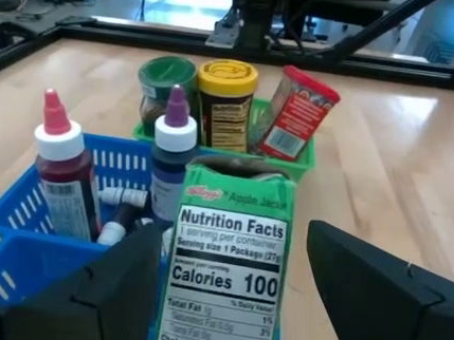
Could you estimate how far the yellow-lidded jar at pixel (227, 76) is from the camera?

The camera sees the yellow-lidded jar at pixel (227, 76) at a depth of 26.0 centimeters.

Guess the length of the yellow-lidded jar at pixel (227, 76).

The longest measurement of the yellow-lidded jar at pixel (227, 76) is around 7.1 centimeters.

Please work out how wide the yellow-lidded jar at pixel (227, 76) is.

A gripper closing on the yellow-lidded jar at pixel (227, 76) needs an opening of about 3.8 centimeters.

